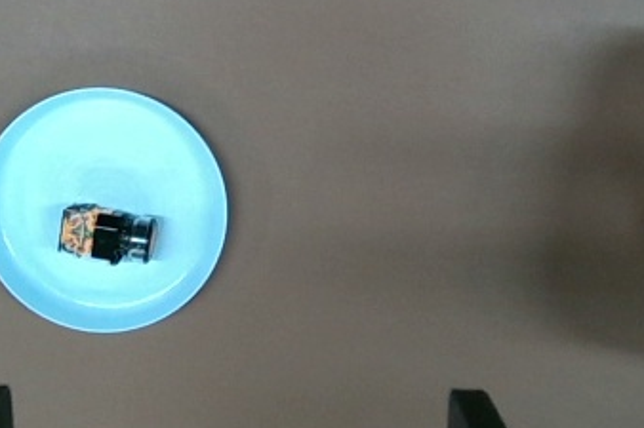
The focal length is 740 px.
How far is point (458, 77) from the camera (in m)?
0.563
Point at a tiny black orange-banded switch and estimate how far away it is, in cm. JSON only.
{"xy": [100, 233], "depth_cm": 53.7}
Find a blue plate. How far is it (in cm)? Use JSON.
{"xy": [107, 147], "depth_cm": 55.7}
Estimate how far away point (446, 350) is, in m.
0.590
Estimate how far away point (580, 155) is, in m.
0.574
